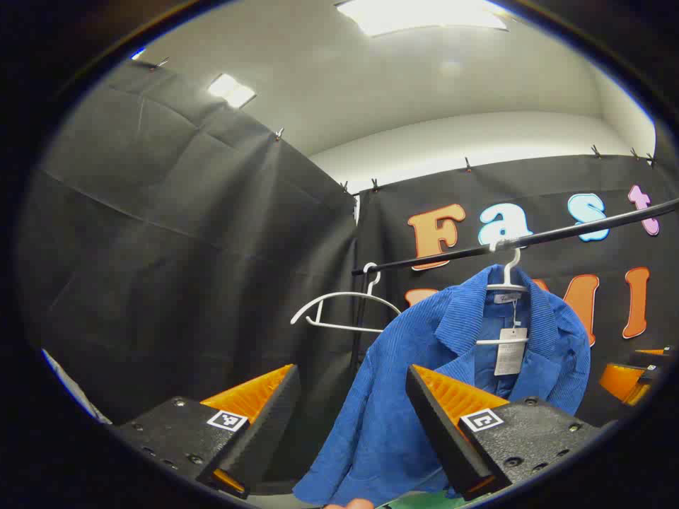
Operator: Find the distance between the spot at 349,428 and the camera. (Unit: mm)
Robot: 217 mm
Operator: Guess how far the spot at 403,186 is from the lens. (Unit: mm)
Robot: 1150 mm
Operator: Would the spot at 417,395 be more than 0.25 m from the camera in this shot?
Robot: No
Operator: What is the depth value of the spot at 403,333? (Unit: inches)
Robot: 10.6 in
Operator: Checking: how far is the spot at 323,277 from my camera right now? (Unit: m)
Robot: 0.957 m
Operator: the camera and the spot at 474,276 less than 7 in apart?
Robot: No
